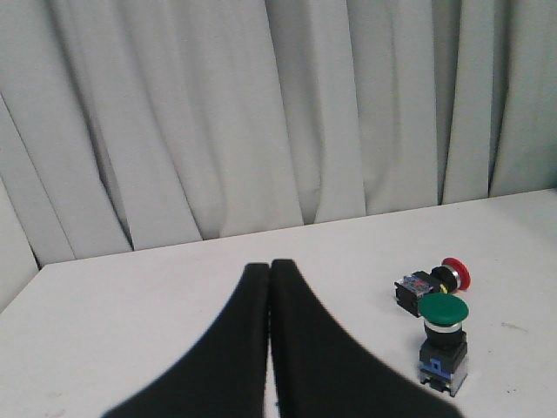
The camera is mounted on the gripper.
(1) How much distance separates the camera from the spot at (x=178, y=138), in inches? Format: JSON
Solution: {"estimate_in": 25}
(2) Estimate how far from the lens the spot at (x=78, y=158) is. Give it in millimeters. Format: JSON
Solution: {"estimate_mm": 628}
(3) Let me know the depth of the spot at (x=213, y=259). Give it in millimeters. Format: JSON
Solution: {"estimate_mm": 640}
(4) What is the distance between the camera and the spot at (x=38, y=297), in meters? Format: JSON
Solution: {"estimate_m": 0.61}
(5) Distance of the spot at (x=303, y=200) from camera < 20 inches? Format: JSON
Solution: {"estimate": false}
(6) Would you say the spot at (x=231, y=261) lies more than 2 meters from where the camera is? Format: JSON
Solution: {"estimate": false}
